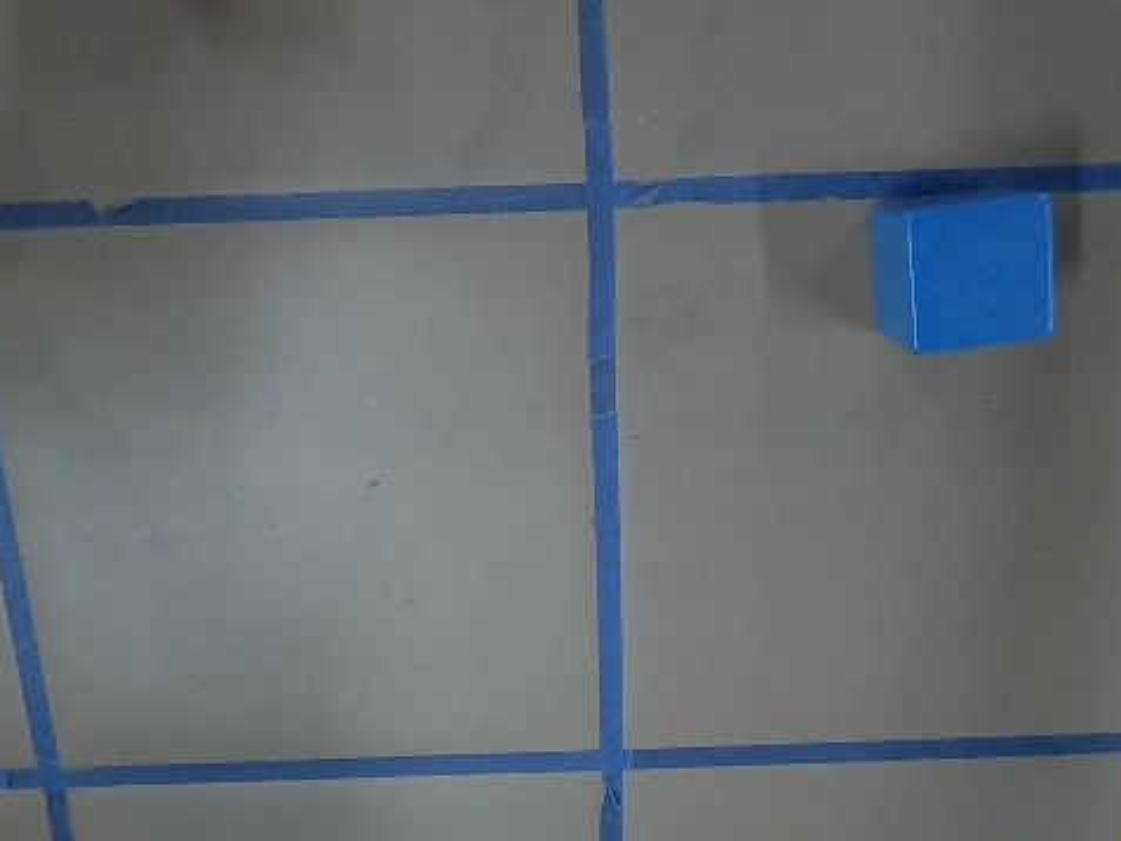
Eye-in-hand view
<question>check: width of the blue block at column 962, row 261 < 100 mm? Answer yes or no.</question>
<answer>yes</answer>
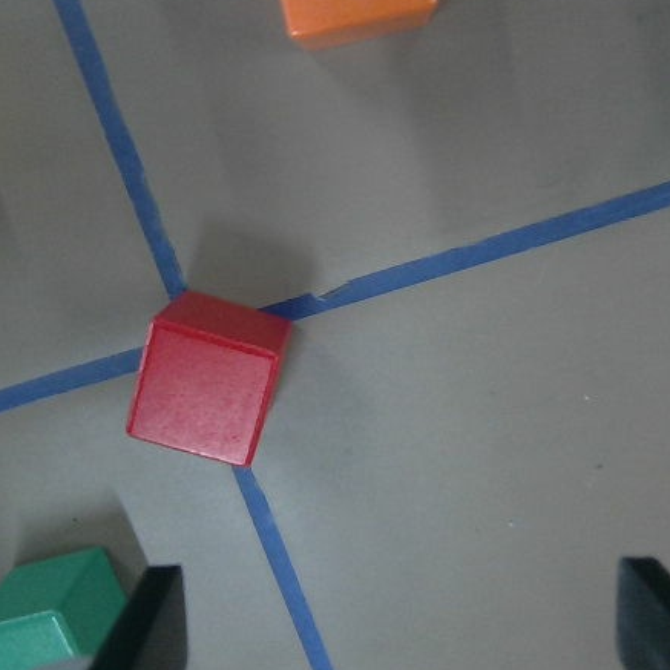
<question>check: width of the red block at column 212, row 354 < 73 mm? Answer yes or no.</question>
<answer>yes</answer>
